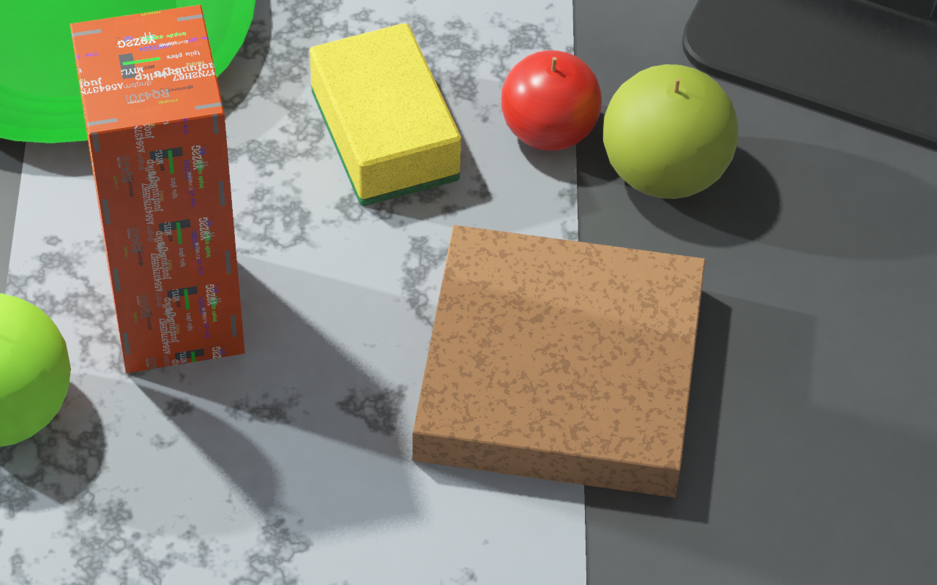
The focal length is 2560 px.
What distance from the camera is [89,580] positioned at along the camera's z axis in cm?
135.5

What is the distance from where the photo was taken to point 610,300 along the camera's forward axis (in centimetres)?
143.2

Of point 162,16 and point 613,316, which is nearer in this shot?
point 162,16

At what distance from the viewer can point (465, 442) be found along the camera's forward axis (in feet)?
4.522

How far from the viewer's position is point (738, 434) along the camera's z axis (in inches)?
55.86

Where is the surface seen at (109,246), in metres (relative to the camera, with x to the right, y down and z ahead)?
(-0.187, -0.024, 1.335)

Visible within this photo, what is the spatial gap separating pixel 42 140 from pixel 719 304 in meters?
0.407

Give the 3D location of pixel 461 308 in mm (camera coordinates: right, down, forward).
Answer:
(-4, 9, 1427)

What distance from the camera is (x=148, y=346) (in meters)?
1.415

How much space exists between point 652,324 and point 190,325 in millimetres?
256

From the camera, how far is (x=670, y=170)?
1467 millimetres

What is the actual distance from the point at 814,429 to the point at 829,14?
0.302 metres

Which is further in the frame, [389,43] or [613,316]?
[389,43]

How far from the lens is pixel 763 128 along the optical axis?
154.8 centimetres

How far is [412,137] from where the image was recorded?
1.484 metres

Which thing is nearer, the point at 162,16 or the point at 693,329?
the point at 162,16

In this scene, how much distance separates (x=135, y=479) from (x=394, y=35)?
12.63 inches

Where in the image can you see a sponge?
(385, 114)
